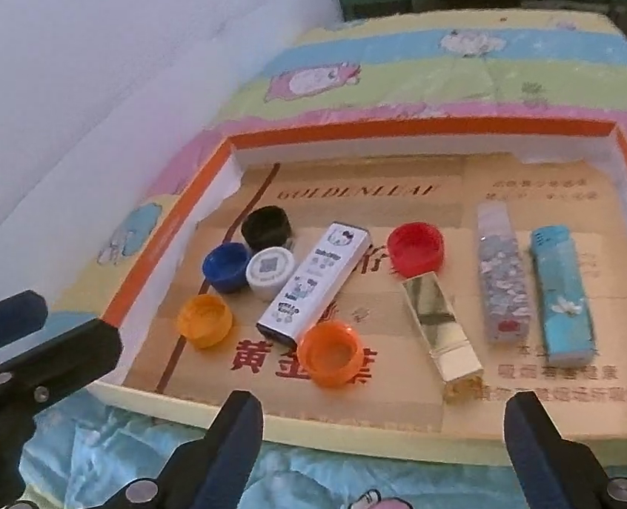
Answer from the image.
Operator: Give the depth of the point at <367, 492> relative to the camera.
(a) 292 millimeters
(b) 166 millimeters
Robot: (b)
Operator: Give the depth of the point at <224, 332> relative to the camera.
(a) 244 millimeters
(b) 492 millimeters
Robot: (a)
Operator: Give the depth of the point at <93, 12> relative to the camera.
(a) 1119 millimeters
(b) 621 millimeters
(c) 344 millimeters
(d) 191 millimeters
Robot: (c)
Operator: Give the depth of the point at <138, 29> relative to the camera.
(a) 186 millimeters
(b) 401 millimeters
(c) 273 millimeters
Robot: (b)
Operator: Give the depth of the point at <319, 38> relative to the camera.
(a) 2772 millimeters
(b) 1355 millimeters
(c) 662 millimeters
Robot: (c)
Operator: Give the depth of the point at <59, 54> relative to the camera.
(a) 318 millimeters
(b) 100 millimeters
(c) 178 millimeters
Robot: (a)
